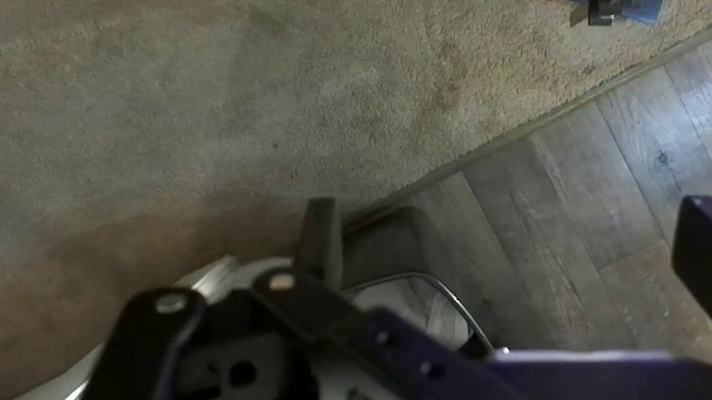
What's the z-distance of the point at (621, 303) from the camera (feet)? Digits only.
4.4

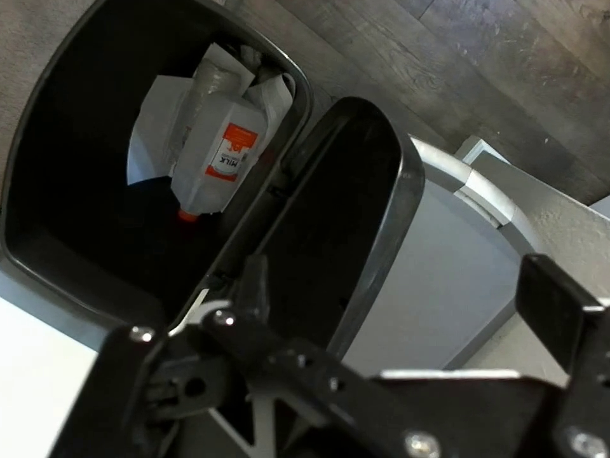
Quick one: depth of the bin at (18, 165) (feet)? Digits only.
1.8

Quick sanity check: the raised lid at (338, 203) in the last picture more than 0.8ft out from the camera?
Yes

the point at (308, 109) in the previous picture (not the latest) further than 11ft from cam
No

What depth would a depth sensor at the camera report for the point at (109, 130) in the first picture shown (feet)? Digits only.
4.4

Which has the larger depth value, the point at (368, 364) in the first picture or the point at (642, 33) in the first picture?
point at (642, 33) in the first picture

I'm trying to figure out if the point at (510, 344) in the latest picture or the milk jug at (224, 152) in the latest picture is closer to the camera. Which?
point at (510, 344) in the latest picture

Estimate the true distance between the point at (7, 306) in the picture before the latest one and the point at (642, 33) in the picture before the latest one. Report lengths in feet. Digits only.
4.8

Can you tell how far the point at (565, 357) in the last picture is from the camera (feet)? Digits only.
0.4

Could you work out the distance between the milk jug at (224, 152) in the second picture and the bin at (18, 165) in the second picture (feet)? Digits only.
1.2

